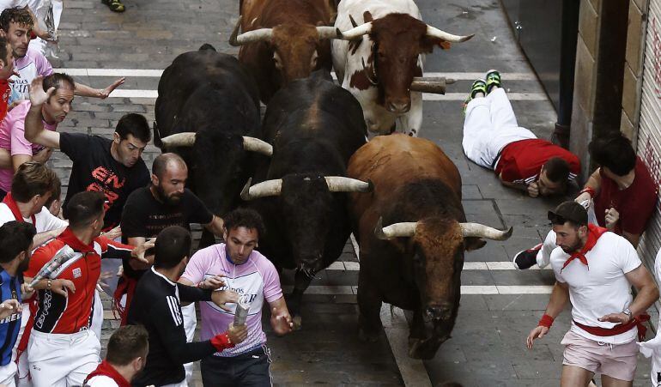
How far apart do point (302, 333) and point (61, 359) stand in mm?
5995

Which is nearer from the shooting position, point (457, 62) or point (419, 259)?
point (419, 259)

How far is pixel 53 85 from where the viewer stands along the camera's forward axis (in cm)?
1966

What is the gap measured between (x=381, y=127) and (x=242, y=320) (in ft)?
39.1

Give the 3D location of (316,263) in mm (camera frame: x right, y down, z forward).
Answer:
(-117, 574, 20359)

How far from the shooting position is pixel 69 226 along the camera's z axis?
1620cm

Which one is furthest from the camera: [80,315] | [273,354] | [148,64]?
[148,64]

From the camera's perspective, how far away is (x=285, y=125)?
76.5 feet

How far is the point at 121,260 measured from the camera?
62.7ft

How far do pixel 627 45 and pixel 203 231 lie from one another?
4563mm

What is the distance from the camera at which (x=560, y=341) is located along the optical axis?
21.8 metres

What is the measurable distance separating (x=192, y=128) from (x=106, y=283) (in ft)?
13.5

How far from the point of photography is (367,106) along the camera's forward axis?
26.6 meters

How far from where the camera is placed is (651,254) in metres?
22.3

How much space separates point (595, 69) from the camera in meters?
27.0

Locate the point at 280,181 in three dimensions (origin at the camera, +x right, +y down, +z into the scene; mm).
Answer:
(-428, -103, 21047)

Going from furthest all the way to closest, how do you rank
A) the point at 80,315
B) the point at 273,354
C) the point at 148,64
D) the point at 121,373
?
the point at 148,64 > the point at 273,354 > the point at 80,315 > the point at 121,373

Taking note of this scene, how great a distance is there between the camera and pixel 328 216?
68.8 feet

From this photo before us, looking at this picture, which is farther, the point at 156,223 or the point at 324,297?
the point at 324,297

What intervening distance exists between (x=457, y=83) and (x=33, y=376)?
17316 mm

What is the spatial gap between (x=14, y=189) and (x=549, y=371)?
581cm

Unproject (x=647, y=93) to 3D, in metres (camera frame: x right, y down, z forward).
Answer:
(2.95, -0.93, 22.92)
